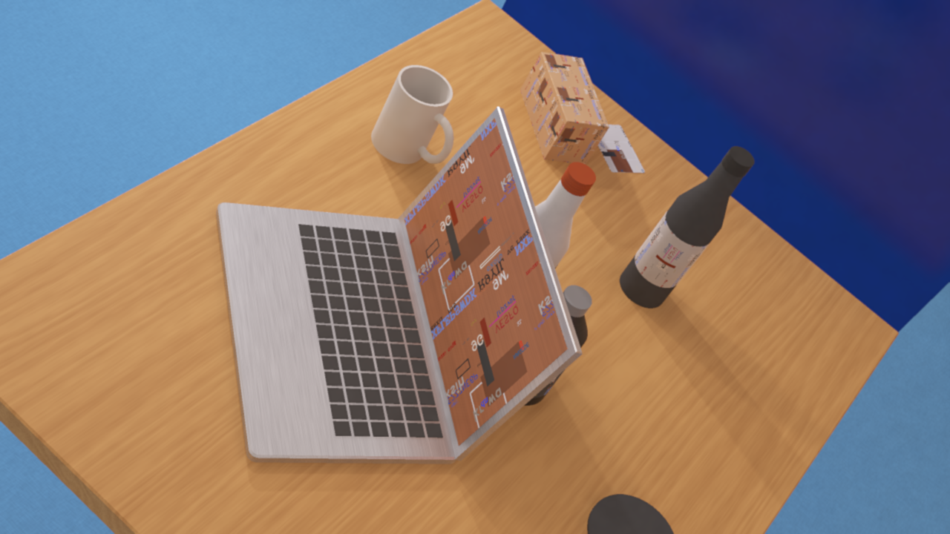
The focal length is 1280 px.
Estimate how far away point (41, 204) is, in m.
2.204
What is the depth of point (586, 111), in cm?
159.2
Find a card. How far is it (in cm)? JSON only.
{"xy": [619, 151], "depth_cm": 168.1}
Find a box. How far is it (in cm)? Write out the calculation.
Pixel: (563, 108)
Edge pixels: (531, 119), (596, 96)
Size in the image = √((596 − 531)² + (119 − 96)²) = 69 px
True size ≈ 8.9 cm
Distance from the camera = focal length × true size / size in the image = 1280 × 8.9 / 69 = 165.1 cm
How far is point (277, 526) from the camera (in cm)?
113.8
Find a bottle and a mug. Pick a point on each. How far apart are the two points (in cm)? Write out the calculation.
Bottle: pixel (683, 233), depth ≈ 142.0 cm
Mug: pixel (413, 117), depth ≈ 145.2 cm
Difference across the image ≈ 32.9 cm
Depth difference = 145.2 − 142.0 = 3.2 cm
Total distance = √(difference across the image² + depth difference²) = √(32.9² + 3.2²) = 33.1 cm
